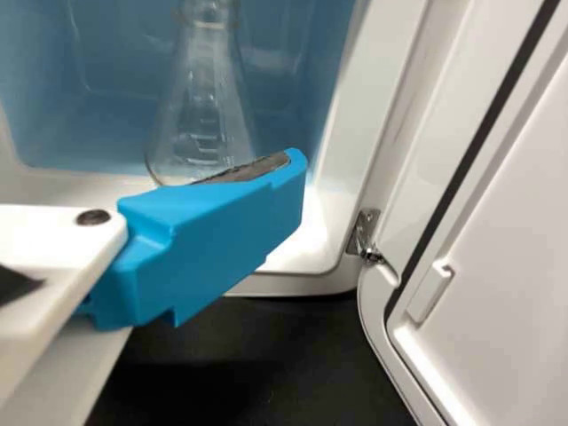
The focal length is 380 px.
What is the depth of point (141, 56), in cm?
34.2
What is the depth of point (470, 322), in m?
0.164
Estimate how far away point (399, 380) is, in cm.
20.3
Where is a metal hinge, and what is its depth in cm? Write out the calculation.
Location: (361, 244)
Edges: (361, 210), (366, 262)
Size in the image = √((366 − 361)² + (262 − 210)²) = 52 px
Actual size ≈ 2.8 cm
Depth = focal length × actual size ÷ size in the image = 380 × 2.8 ÷ 52 = 20.5 cm
